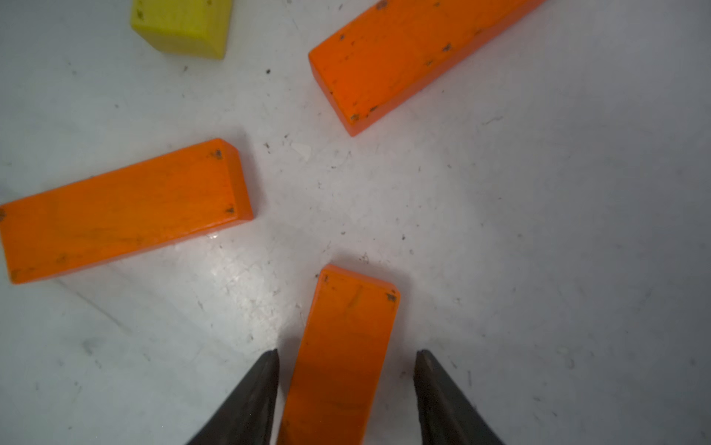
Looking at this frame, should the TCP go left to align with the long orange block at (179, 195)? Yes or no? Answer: yes
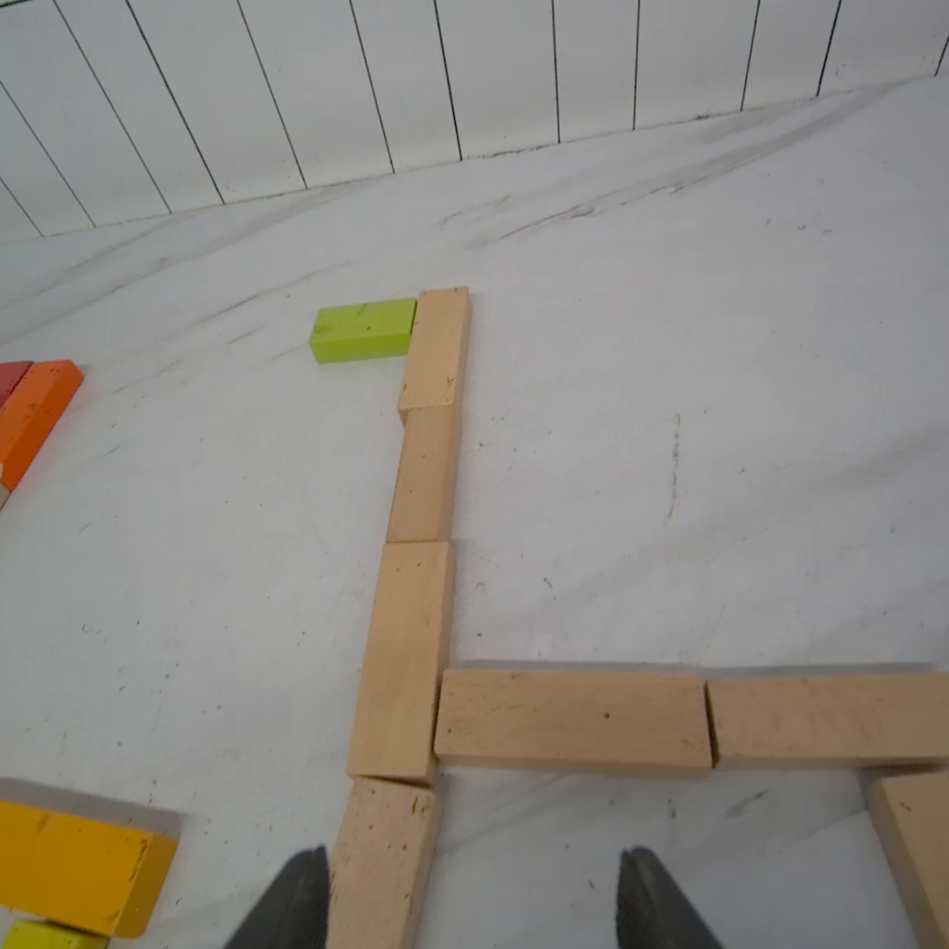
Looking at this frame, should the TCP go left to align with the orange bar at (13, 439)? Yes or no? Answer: yes
